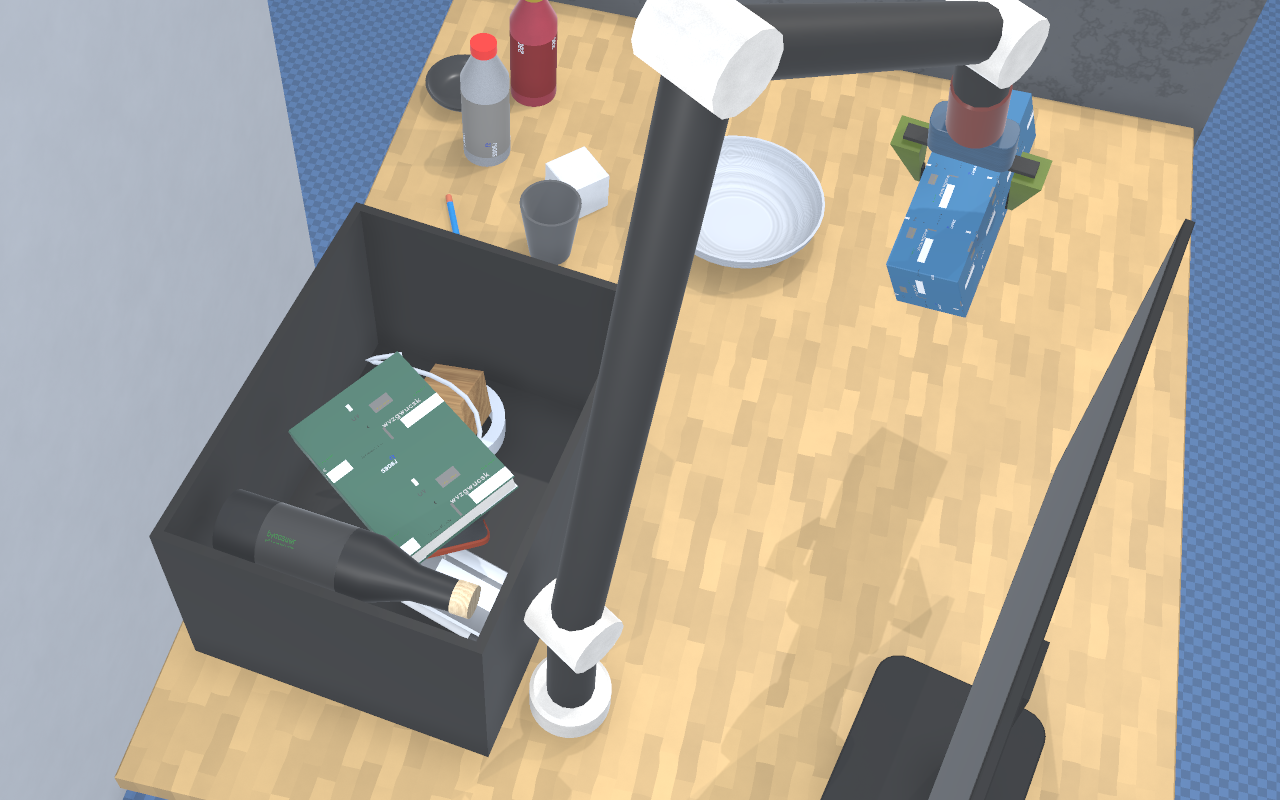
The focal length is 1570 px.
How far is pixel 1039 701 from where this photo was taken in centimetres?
151.4

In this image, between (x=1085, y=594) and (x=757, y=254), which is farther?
(x=757, y=254)

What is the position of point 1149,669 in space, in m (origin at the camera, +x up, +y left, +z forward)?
(-0.264, -0.499, 1.540)

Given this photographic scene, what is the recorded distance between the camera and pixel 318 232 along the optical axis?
9.533 feet

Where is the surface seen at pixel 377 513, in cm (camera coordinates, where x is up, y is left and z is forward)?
(-10.1, 23.4, 140.3)

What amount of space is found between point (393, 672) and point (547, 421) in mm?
382

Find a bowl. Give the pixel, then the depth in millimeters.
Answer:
(759, 205), 1848 millimeters

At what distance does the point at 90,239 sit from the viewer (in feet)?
5.87

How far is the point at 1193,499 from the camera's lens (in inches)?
105.63

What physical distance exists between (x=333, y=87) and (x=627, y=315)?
7.358 feet

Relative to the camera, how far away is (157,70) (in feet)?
6.13

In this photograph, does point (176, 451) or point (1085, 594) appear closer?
point (1085, 594)

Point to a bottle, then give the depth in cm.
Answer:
(334, 555), 133.0 cm

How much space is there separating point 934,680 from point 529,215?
2.220 feet

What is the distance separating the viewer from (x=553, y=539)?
4.669 feet

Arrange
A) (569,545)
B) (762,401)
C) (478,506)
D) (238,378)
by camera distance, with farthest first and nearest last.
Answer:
(238,378), (762,401), (478,506), (569,545)

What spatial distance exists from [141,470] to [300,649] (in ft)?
2.58

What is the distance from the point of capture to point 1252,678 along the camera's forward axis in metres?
2.50

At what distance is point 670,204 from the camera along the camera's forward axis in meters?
0.95
